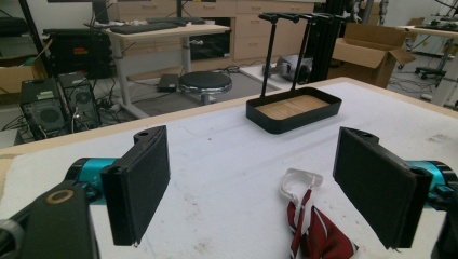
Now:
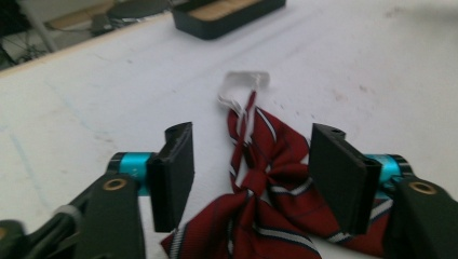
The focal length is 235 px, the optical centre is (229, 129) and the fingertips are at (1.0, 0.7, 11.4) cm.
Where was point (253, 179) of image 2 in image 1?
out of view
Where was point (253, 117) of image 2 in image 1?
[310, 213]
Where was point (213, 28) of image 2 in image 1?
[278, 125]
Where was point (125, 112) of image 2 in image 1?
[207, 183]
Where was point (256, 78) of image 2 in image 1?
[312, 178]
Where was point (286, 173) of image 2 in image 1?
out of view
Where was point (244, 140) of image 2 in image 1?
[301, 231]
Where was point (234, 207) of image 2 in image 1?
out of view
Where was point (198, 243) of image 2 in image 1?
out of view
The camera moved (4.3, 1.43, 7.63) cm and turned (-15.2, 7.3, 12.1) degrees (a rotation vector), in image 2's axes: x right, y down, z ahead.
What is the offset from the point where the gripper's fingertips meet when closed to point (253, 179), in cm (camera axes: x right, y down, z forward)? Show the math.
Match in image 1: out of view, so can't triangulate
Depth ~ 16.6 cm
Right of the camera = (x - centre x) * depth / focal length = (253 - 229) * 16.6 / 235 = 1.7 cm
Down from the camera = (y - centre y) * depth / focal length = (179 - 129) * 16.6 / 235 = 3.5 cm
From the fingertips = (right, down, depth) - fingertips = (1.7, 3.5, 16.6) - (1.0, 0.7, 11.4) = (0.7, 2.8, 5.2) cm
Between the fingers? no
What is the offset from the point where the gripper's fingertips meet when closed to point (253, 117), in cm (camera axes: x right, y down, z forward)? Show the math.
Match in image 1: (310, 213)
Lens distortion: small
Without the rotation = (310, 213) rotated by (15.2, -7.3, -12.1) degrees = (283, 132)
Parallax in x = 283 - 253 = 30 px
Pixels from centre = 283 - 229 = 54 px
Depth = (focal length * move right - pixels from centre * move ahead) / parallax = (235 * 4.3 - 54 * 7.63) / 30 = (1010.5 - 412.02) / 30 = 598.48 / 30 = 19.9 cm
Right of the camera = (x - centre x) * depth / focal length = (253 - 229) * 19.9 / 235 = 2.0 cm
Down from the camera = (y - centre y) * depth / focal length = (117 - 129) * 19.9 / 235 = -1.0 cm
From the fingertips = (right, down, depth) - fingertips = (2.0, -1.0, 19.9) - (1.0, 0.7, 11.4) = (1.0, -1.7, 8.5) cm
Between the fingers? no
